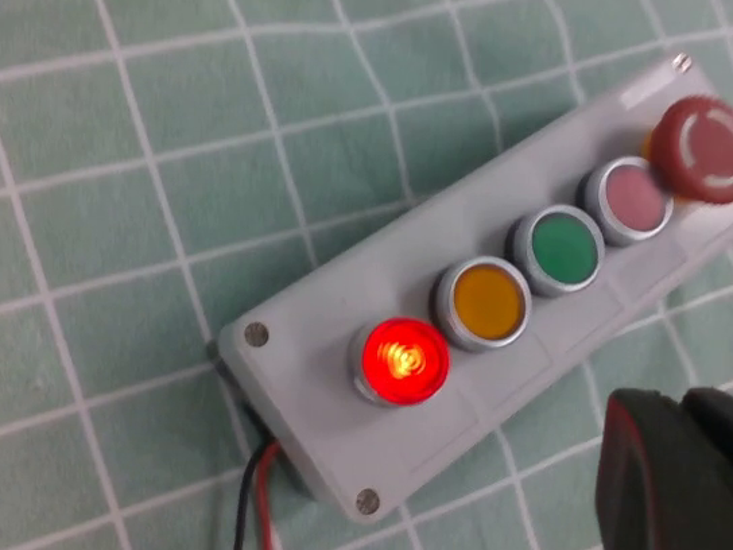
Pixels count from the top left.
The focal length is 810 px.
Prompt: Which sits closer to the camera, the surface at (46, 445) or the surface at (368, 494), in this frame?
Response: The surface at (368, 494).

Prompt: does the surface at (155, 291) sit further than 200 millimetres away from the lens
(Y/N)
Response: Y.

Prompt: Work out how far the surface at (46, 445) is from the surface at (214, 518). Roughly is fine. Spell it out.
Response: Sixty-one millimetres.

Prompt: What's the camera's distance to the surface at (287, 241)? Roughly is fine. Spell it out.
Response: Three hundred seven millimetres.

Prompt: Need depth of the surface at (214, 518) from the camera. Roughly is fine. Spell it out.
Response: Two hundred eighty-one millimetres.

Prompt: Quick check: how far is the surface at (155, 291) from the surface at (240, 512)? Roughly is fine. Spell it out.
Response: Eighty-three millimetres.

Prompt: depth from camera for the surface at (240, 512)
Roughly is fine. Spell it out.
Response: Two hundred eighty-one millimetres.

